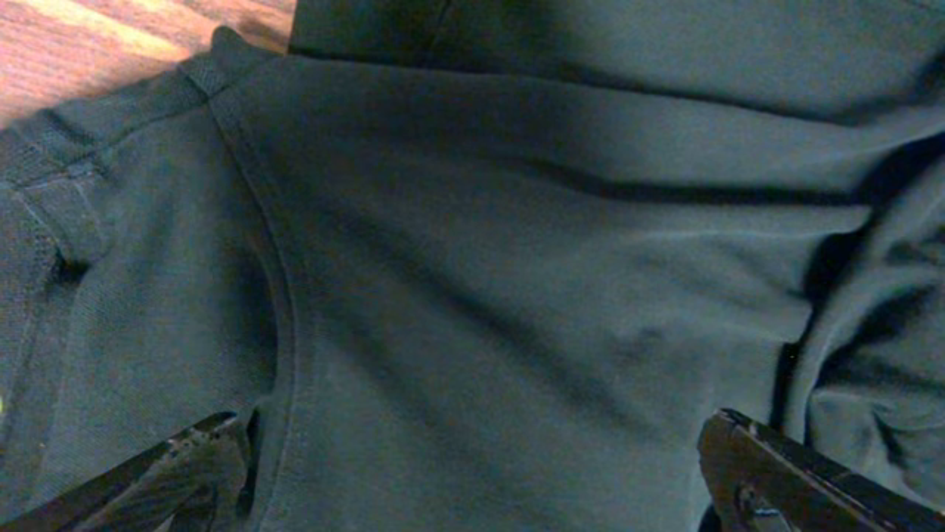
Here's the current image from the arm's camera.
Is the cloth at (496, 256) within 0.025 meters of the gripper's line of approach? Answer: Yep
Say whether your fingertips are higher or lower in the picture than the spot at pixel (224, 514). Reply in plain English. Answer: In the picture, the fingertips appear higher than the spot at pixel (224, 514).
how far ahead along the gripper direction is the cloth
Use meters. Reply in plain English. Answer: 0.105 meters from the fingertips.
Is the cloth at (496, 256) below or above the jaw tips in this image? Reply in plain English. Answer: The cloth at (496, 256) appears above the jaw tips in the image.
